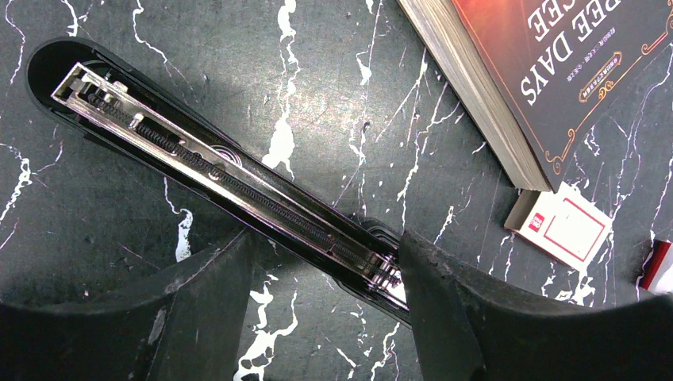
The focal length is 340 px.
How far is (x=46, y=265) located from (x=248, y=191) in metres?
0.085

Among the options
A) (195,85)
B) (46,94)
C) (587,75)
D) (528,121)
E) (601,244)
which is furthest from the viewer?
(601,244)

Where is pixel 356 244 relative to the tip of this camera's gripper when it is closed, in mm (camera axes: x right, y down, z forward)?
(14, 4, -2)

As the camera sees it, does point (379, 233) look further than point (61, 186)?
Yes

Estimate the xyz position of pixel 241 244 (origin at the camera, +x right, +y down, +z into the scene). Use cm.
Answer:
(-3.3, 1.9, 12.8)

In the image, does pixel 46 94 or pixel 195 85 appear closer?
pixel 46 94

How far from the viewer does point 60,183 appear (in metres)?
0.129

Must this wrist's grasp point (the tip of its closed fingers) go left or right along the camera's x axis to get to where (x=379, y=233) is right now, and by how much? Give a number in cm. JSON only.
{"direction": "right", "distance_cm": 2.7}

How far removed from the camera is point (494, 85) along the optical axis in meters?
0.153

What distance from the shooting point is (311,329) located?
0.573 ft

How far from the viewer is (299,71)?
5.81 inches

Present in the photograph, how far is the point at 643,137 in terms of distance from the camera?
22.4 cm

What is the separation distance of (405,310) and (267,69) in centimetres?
12.3

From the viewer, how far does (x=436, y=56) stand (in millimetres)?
164

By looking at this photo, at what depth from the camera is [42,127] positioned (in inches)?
4.86

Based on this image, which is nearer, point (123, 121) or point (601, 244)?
point (123, 121)

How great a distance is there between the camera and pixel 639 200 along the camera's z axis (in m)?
0.235

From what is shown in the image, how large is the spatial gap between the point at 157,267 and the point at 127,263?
0.038 feet

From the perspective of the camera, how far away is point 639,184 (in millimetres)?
232

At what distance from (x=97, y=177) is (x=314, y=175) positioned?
88mm

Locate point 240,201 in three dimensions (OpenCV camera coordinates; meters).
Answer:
(-0.034, 0.003, 0.132)

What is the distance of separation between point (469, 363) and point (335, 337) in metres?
0.117

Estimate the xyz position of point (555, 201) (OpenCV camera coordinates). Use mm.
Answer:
(129, 4, 195)

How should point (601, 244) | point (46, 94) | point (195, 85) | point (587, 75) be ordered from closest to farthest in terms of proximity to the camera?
point (46, 94), point (195, 85), point (587, 75), point (601, 244)

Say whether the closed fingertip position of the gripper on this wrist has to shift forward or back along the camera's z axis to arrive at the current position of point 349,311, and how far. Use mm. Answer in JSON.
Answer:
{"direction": "forward", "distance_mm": 30}

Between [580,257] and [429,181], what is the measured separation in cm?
11.8

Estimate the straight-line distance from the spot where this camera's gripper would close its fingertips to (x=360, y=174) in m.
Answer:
0.036
